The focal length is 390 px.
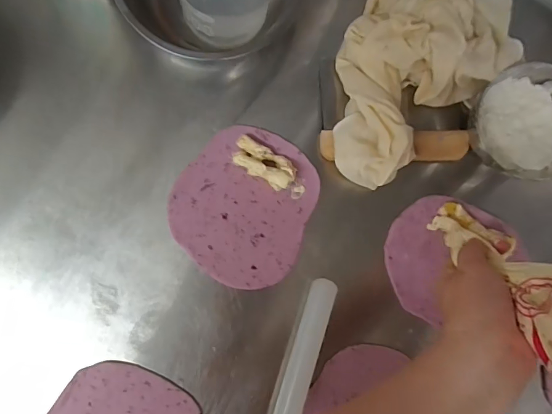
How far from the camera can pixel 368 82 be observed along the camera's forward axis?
390 mm

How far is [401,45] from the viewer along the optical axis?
372 mm

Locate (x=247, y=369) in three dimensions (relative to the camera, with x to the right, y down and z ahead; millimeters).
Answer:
(-30, 166, 397)

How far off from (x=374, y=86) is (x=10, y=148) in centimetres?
37.7

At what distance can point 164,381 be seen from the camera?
385 millimetres

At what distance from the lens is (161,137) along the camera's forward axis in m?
0.399

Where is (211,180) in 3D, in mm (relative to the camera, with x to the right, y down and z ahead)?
(-68, -27, 401)

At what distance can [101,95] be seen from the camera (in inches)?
16.01

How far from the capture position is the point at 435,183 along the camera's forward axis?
50.7 centimetres

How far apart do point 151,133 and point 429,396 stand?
33.4cm

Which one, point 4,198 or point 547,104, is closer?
point 4,198

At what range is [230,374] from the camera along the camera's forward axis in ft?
1.294

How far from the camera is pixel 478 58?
1.230ft

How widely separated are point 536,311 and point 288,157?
242 millimetres

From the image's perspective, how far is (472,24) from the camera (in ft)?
1.287

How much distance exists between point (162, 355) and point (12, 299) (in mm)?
162

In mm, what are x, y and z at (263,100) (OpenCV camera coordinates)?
(-14, -112, 411)

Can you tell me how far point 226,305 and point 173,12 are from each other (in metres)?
0.312

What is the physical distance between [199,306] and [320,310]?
0.121 meters
